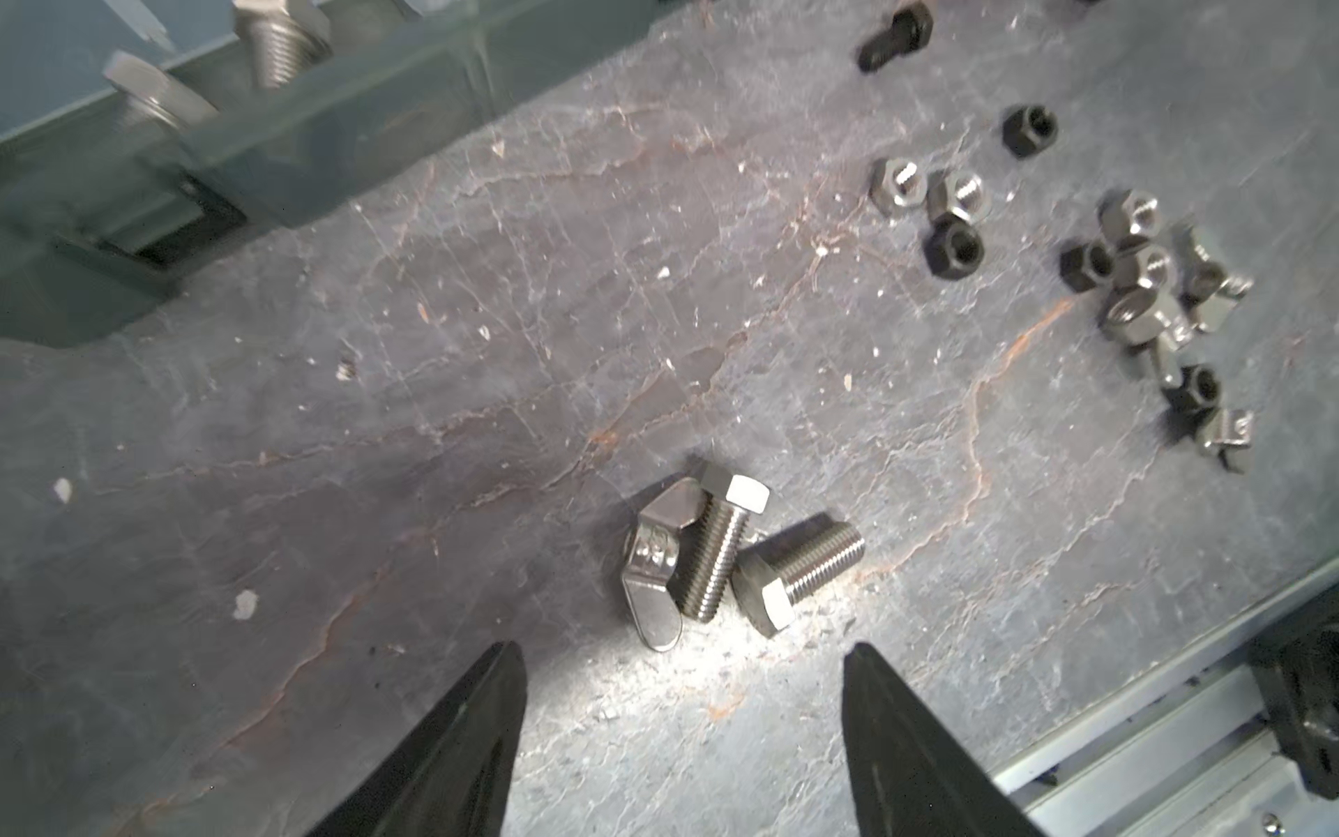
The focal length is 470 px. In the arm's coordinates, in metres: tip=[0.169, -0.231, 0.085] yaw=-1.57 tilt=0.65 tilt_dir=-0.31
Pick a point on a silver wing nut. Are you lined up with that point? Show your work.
Silver wing nut: pixel (653, 572)
Where the gripper would land if lowered straight down: (629, 596)
Offset right in the picture ≈ 0.008 m
Offset up in the picture ≈ 0.007 m
Picture right, in the arm's axes = (cos(yaw), sin(yaw)) = (cos(-1.57), sin(-1.57)) = (0.001, -1.000)
Picture up, in the arm's axes = (-sin(yaw), cos(yaw)) = (1.000, 0.001)
Move = offset right × picture right + offset up × picture up = 0.008 × (0.001, -1.000) + 0.007 × (1.000, 0.001) = (0.007, -0.008) m
Target = tip + move = (0.169, -0.231) + (0.007, -0.008) = (0.176, -0.239) m
Distance to move = √(0.007² + (-0.008)²) = 0.011 m
Lined up (within 0.02 m)? 0.011 < 0.02, so yes
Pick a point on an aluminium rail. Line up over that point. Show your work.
Aluminium rail: pixel (1130, 732)
Where the gripper would land if lowered straight down: (629, 596)
Offset right in the picture ≈ 0.228 m
Offset up in the picture ≈ -0.070 m
Picture right, in the arm's axes = (cos(yaw), sin(yaw)) = (cos(-1.57), sin(-1.57)) = (0.001, -1.000)
Picture up, in the arm's axes = (-sin(yaw), cos(yaw)) = (1.000, 0.001)
Move = offset right × picture right + offset up × picture up = 0.228 × (0.001, -1.000) + (-0.070) × (1.000, 0.001) = (-0.070, -0.228) m
Target = tip + move = (0.169, -0.231) + (-0.070, -0.228) = (0.099, -0.459) m
Distance to move = √((-0.070)² + (-0.228)²) = 0.239 m
Lined up to begin with (within 0.02 m)? 0.239 ≥ 0.02, so no
